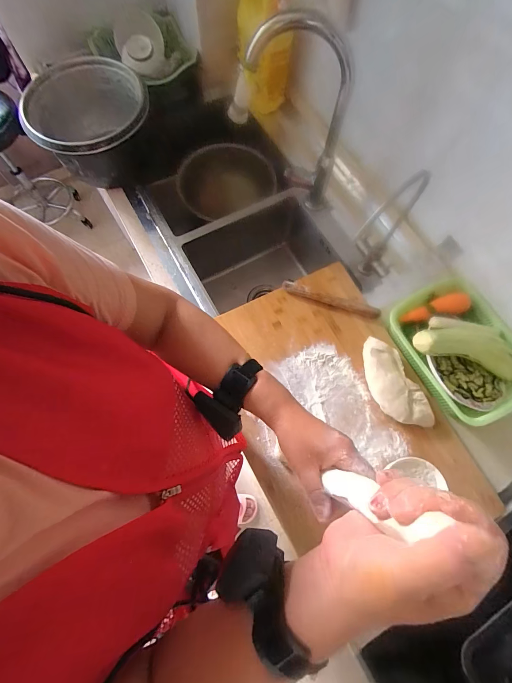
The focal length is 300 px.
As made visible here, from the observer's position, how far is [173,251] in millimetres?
746

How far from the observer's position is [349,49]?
2.141 feet

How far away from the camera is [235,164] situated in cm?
96.8

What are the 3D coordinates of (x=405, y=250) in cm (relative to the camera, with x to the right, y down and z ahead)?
(37.3, -22.7, 76.1)

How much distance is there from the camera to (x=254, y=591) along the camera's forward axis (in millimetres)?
241

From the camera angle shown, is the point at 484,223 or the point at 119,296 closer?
the point at 119,296

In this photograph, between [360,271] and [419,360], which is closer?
[419,360]

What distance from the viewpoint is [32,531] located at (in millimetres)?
179

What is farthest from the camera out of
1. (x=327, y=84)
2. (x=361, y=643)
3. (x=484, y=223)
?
(x=327, y=84)

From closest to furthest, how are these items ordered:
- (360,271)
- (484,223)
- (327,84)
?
1. (484,223)
2. (360,271)
3. (327,84)

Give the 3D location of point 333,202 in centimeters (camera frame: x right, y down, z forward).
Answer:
(20.4, -36.4, 79.8)

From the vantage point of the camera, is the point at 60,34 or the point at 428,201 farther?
the point at 60,34

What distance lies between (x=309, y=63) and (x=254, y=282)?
551 mm

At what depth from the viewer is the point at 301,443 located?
13.80 inches

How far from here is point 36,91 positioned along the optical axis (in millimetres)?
725

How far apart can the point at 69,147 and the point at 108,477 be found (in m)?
0.707

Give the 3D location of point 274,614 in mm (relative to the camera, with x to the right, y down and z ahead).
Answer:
(14, 205, 229)

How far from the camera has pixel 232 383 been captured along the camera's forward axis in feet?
1.268

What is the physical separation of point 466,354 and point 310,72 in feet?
2.563

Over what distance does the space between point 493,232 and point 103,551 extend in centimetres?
78.5

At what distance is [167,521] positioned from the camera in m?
0.284

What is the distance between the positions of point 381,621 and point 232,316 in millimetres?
535

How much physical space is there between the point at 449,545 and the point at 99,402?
0.260 m
